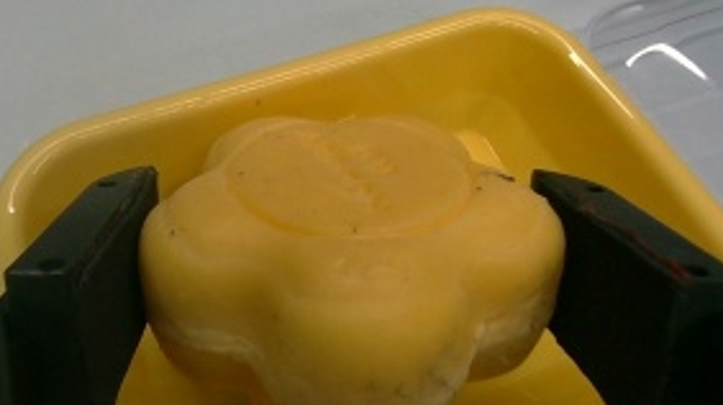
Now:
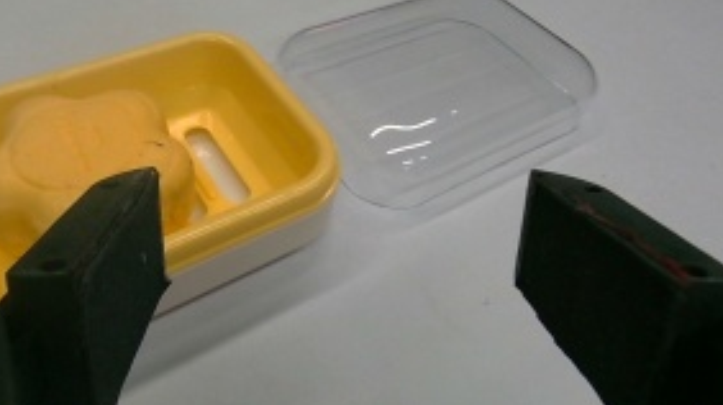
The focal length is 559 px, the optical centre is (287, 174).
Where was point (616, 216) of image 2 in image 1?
on the gripper
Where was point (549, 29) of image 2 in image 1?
out of view
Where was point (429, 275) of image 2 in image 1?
out of view
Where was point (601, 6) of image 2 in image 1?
out of view
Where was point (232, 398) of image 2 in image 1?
out of view
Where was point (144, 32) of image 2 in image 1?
out of view
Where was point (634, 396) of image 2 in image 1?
on the gripper
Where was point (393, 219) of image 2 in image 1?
out of view
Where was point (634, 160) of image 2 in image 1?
out of view
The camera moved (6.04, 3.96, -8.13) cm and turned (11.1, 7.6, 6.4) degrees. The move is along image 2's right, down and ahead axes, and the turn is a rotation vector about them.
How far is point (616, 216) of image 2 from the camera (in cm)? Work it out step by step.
In image 1: it moves with the camera, so can't triangulate
Estimated depth ~ 8.0 cm
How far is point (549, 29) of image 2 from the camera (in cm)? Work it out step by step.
In image 1: out of view, so can't triangulate
Estimated depth ~ 30.6 cm
